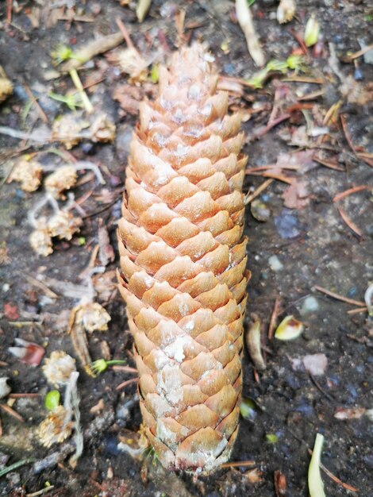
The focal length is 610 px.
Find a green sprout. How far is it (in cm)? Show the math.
Location: (277, 67)
Edge pixels: (248, 82), (303, 58)
Size in pixels = sqrt((303 - 248)^2 + (82 - 58)^2) = 60 px
True size ≈ 2.1 cm
Depth = focal length * true size / size in pixels = 610 * 2.1 / 60 = 21.4 cm
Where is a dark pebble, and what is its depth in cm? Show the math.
Location: (287, 225)
Edge pixels: (282, 210), (294, 237)
Size in pixels = sqrt((294 - 282)^2 + (237 - 210)^2) = 30 px
True size ≈ 1.0 cm
Depth = focal length * true size / size in pixels = 610 * 1.0 / 30 = 20.3 cm
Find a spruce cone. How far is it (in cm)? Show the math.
Location: (185, 264)
Edge pixels: (185, 48), (188, 468)
Size in pixels = sqrt((188 - 185)^2 + (468 - 48)^2) = 420 px
True size ≈ 11.5 cm
Depth = focal length * true size / size in pixels = 610 * 11.5 / 420 = 16.7 cm
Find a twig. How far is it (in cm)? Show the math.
Location: (91, 51)
Edge pixels: (59, 69), (121, 34)
Size in pixels = sqrt((121 - 59)^2 + (69 - 34)^2) = 71 px
True size ≈ 2.5 cm
Depth = focal length * true size / size in pixels = 610 * 2.5 / 71 = 21.5 cm
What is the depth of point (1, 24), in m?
0.21
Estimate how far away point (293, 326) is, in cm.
20.2
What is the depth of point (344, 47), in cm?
21.3
